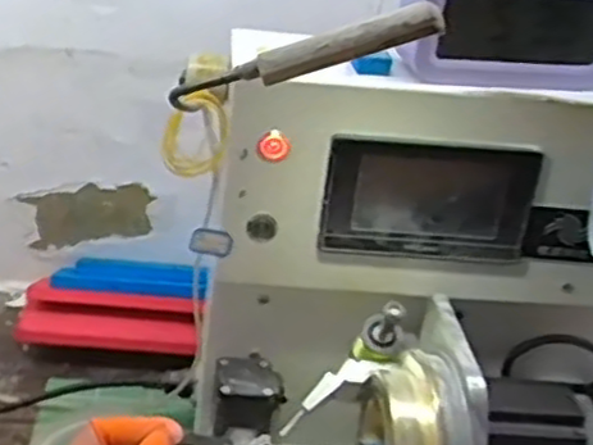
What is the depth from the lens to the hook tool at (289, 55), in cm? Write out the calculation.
Edge pixels: (168, 100), (441, 13)
Physical span parallel to the image plane ≈ 14.6 cm
Apparent span = √((441 − 168)² + (100 − 13)²) = 287 px
Focal length ≈ 850 px
Depth = focal length × physical span ÷ apparent span = 850 × 14.6 ÷ 287 = 43.2 cm
